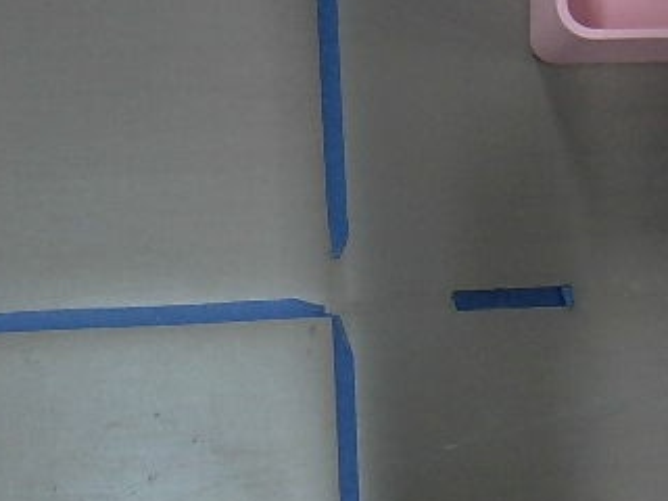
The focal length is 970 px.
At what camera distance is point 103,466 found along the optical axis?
0.491 m

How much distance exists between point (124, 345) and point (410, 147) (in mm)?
175

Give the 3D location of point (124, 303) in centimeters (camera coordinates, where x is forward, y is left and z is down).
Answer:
(49.0, 10.6, 2.7)

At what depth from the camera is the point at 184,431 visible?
0.490 m

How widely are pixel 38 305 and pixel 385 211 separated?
18.1 centimetres

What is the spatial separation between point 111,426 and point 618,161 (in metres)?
0.289

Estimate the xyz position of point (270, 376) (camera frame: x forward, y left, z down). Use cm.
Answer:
(48.9, 3.2, 6.4)

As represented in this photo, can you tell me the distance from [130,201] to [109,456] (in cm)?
13.0

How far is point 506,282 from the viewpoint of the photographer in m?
0.487

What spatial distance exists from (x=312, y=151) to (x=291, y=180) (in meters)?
0.018

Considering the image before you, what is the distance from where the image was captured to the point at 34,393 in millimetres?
491

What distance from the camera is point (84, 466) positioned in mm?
491

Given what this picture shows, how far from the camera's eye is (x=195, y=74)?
0.488 metres

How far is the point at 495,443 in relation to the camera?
1.598 ft

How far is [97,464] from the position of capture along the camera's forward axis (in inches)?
19.32

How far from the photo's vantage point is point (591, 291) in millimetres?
486

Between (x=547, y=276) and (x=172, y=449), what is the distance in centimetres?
21.0

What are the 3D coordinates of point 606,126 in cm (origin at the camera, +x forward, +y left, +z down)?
(48.5, -13.5, -6.2)
